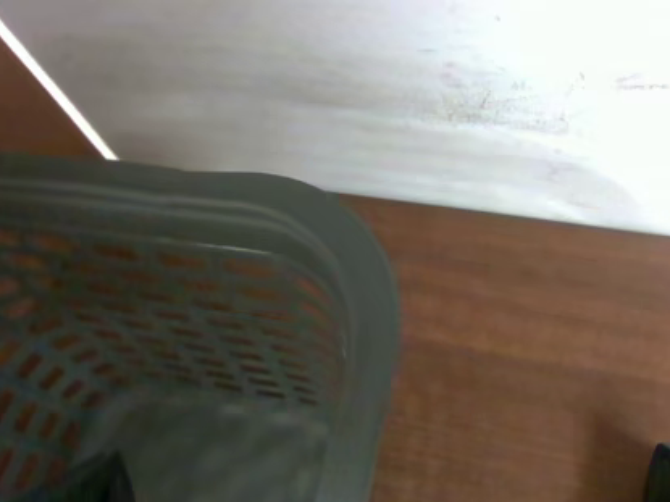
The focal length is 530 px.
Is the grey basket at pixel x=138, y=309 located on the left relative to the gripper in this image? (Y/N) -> Y
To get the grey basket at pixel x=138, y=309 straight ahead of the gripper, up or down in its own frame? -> down
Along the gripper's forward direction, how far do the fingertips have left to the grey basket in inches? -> 8.2
